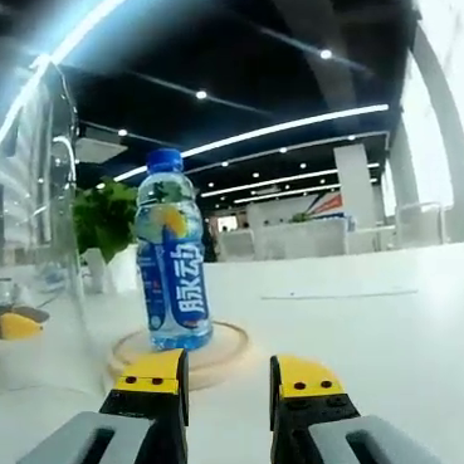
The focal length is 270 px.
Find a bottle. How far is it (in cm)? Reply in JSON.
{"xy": [166, 218], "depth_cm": 24.4}
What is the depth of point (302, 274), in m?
0.706
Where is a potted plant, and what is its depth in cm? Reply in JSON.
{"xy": [102, 210], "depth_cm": 61.0}
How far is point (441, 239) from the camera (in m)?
1.608
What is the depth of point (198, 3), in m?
1.756
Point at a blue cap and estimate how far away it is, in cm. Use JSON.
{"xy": [164, 160], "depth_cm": 26.2}
